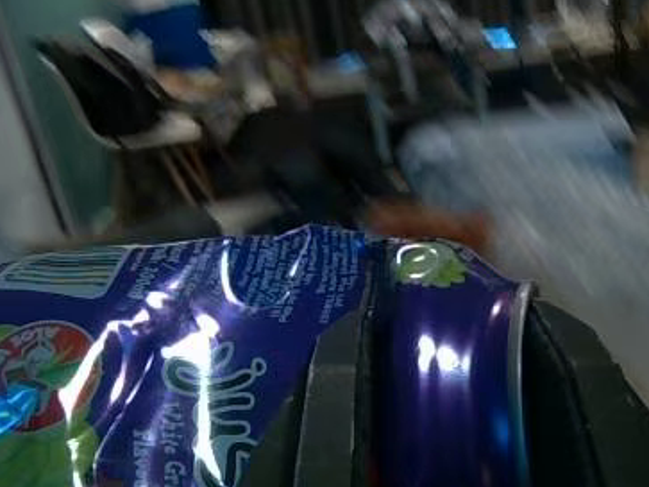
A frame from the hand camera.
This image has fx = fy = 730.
the surface at (381,466) depth from viewpoint: 9 cm
viewer distance to the can at (197,432): 10 cm
the surface at (615,477) vs the surface at (149,358) farther: the surface at (149,358)
